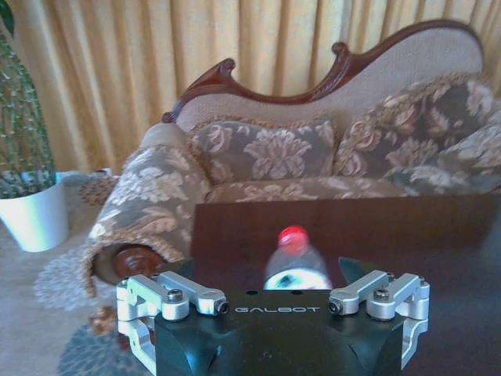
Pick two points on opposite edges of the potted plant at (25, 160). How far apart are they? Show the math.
Real size ≈ 97.0 cm
Edges: (11, 49), (38, 251)
Size in the image = √((38 − 11)² + (251 − 49)²) = 204 px
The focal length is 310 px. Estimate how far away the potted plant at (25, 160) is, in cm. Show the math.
Distance from the camera = focal length × real size / size in the image = 310 × 97.0 / 204 = 147.4 cm
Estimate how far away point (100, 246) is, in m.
0.77
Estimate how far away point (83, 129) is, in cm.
206.3
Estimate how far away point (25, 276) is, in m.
1.46
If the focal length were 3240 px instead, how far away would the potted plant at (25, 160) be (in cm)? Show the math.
Distance from the camera = focal length × real size / size in the image = 3240 × 97.0 / 204 = 1540.6 cm
